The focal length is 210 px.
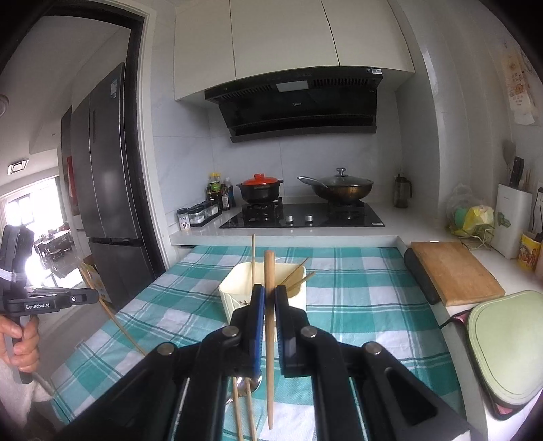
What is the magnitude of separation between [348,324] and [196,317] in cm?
37.4

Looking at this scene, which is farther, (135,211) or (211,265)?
(135,211)

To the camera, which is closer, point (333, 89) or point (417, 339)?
point (417, 339)

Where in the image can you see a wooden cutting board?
(454, 271)

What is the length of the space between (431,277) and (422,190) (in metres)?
0.650

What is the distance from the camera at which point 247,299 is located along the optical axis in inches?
14.54

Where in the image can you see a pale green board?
(508,342)

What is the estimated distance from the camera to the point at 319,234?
0.790 m

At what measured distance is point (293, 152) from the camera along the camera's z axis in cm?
123.4

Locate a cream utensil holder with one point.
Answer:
(229, 293)

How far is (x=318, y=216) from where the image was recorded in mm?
996

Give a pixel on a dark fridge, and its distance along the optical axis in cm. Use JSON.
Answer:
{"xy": [105, 189], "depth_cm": 95.5}

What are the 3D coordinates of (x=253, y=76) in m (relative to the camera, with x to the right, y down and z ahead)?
(-0.072, -0.754, 0.780)

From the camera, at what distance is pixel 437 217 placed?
679 mm

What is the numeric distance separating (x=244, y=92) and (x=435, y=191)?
1.029 m

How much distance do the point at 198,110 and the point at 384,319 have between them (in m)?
1.445

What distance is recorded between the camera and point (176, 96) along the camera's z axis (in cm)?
89.8

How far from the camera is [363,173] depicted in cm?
115.5

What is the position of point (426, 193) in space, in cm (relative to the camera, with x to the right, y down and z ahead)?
(75.8, -19.5, 77.1)

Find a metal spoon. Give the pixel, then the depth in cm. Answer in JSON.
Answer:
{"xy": [242, 385], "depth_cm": 29.5}

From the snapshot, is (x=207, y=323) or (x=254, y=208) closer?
(x=207, y=323)

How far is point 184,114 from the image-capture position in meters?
1.014
